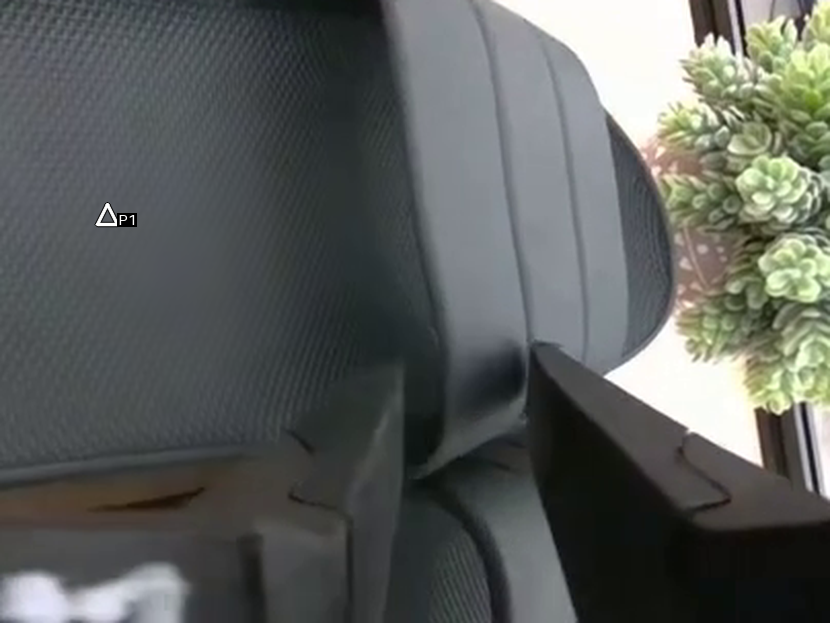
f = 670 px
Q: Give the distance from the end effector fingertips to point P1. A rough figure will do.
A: about 62 millimeters
